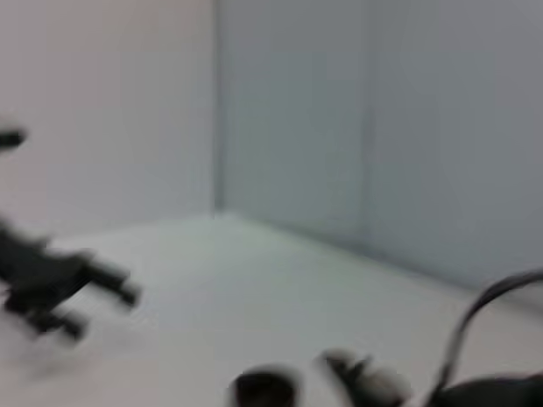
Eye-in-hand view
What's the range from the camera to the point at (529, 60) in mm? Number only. 550
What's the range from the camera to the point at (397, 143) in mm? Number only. 707
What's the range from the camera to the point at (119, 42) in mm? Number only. 891
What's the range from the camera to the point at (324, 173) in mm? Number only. 827
